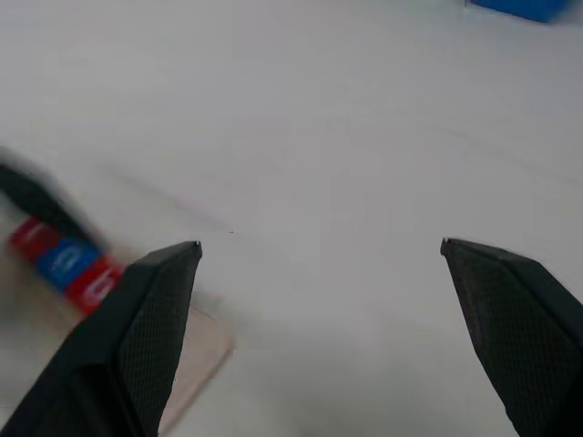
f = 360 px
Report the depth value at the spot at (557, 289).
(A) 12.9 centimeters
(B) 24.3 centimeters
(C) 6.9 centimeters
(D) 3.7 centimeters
C

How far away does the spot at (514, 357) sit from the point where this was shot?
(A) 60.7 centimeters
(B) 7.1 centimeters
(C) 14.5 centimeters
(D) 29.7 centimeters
B

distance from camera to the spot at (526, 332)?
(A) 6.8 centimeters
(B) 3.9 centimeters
A

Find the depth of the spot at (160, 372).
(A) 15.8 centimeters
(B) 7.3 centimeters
B

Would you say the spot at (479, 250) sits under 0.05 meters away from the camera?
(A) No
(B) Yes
A

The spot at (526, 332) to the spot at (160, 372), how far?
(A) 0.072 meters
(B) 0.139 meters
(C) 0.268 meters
A

